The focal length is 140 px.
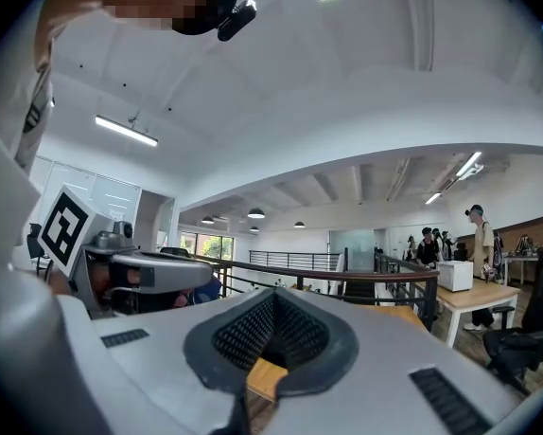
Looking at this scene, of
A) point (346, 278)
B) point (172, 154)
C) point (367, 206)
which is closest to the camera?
point (346, 278)

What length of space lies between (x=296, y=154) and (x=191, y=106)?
2.248 metres

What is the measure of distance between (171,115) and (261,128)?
188.3 centimetres

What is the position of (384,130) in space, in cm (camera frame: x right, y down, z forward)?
(114.2, -89.1, 107.3)

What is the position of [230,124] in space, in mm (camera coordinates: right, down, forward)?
(-866, -1911, 2598)

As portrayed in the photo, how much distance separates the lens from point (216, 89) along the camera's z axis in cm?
182.8

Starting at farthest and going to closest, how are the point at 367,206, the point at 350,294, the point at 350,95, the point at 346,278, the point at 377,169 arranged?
the point at 367,206 → the point at 350,294 → the point at 377,169 → the point at 350,95 → the point at 346,278

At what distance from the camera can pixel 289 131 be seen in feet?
5.885

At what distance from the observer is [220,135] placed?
9.430ft

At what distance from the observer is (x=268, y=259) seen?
289.19 inches

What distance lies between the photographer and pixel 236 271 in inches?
290.38

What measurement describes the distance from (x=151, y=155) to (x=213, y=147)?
1.516 m

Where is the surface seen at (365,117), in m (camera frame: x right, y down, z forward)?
(1.044, -1.130, 1.214)

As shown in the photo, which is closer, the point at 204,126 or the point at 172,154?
the point at 204,126

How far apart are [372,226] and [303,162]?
18.062 feet

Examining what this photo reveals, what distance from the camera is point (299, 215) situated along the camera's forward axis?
6.966 m

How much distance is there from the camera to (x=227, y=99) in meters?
2.053

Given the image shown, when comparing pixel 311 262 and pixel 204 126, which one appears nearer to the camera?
pixel 204 126

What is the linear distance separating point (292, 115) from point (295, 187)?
10.769 ft

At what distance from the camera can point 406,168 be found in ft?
8.952

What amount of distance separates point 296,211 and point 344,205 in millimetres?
2334

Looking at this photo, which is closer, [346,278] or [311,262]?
[346,278]

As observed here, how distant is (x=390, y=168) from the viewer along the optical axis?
3287 mm
